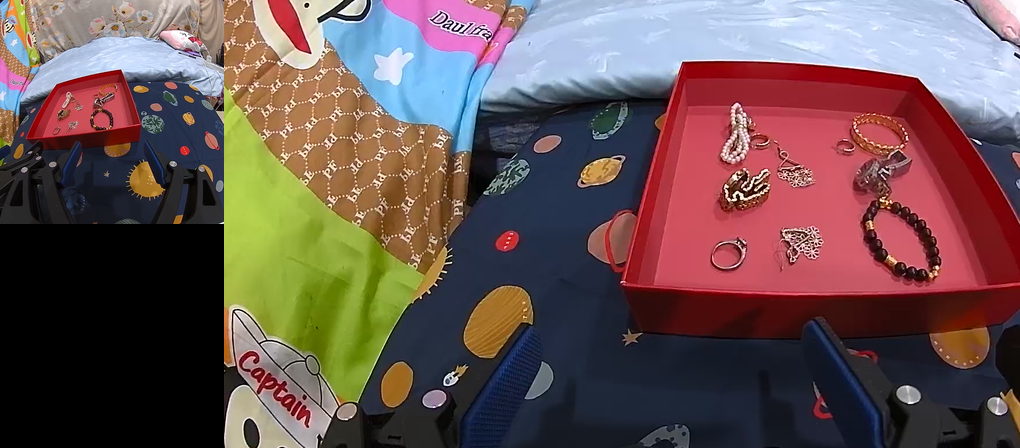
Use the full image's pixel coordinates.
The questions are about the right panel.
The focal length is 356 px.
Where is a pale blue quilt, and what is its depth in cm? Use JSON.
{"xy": [755, 15], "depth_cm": 42.3}
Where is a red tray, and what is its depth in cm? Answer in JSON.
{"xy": [831, 310], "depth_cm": 14.4}
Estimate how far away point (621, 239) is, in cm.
23.4
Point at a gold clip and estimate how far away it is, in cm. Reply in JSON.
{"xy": [745, 191], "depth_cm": 23.6}
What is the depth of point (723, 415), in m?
0.152
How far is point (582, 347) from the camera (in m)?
0.184
